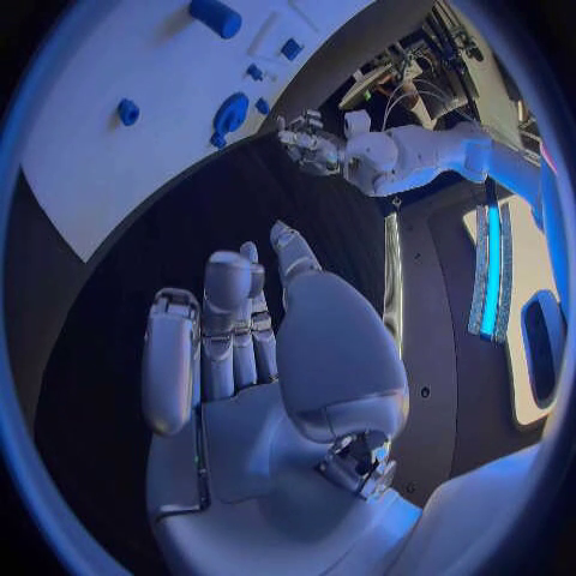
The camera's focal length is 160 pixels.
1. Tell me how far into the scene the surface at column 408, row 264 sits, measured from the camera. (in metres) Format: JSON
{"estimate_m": 1.712}
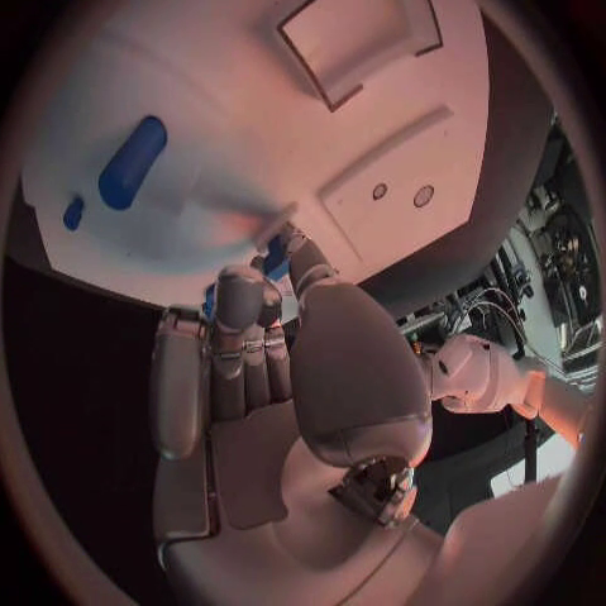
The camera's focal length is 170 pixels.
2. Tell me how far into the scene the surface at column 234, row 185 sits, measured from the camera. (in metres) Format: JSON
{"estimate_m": 0.094}
